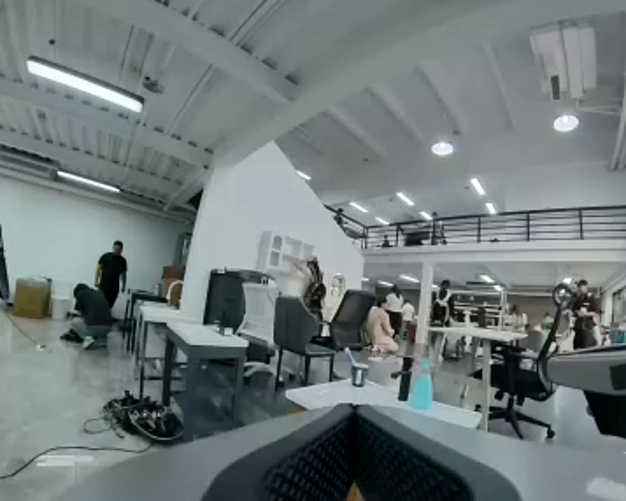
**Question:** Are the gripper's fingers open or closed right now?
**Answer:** The gripper looks closed, with its two dark textured fingers meeting in the middle.

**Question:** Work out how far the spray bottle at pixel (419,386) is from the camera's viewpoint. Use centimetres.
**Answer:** 84

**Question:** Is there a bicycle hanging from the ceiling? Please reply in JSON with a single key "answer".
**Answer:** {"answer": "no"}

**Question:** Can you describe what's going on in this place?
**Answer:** This is a large, bright indoor workspace with white walls, a high white ceiling and an upper level along one side. Desks, office chairs and a tangle of cables are spread around the floor. Several people are standing, crouching or sitting in different parts of the room.

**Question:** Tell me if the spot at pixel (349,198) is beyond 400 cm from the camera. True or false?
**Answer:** True.

